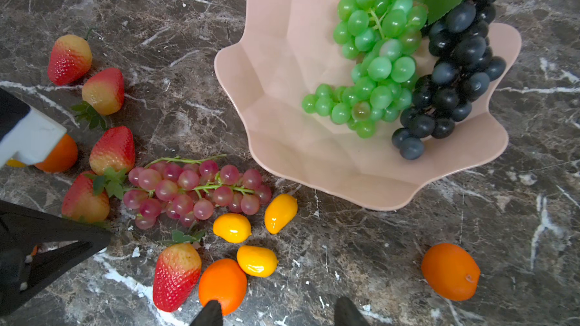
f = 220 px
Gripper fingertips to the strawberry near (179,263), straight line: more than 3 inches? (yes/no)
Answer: Yes
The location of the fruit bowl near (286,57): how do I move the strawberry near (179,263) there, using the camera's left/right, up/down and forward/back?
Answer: 3.8 inches to the right, then 7.8 inches up, then 1.9 inches forward
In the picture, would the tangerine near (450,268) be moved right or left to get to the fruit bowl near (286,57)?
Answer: Left
